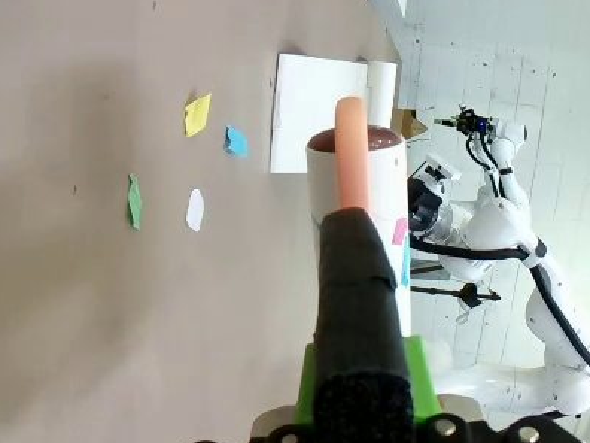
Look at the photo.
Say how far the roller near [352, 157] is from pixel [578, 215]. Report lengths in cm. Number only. 424.1
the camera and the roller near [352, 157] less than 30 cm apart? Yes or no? Yes.
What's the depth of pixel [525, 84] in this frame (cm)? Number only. 378.7
